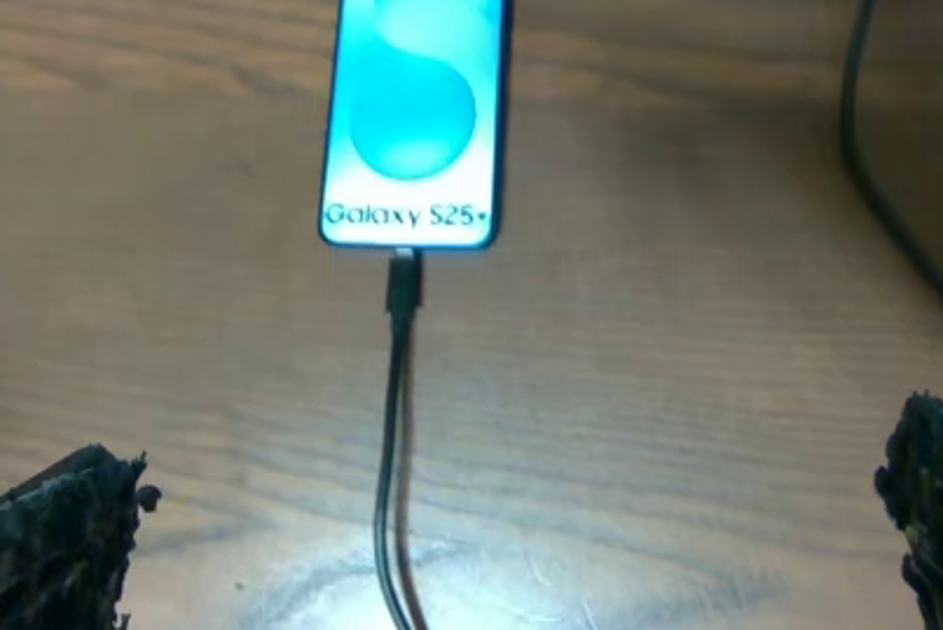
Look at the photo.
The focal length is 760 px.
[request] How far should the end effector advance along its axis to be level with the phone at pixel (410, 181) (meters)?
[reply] 0.222 m
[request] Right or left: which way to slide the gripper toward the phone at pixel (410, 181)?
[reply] Left
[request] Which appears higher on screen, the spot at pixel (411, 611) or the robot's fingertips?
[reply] The robot's fingertips
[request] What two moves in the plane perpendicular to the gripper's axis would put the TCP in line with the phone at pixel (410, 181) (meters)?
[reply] Left: 0.030 m / down: 0.047 m
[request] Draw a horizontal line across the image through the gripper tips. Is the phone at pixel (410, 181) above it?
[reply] Yes
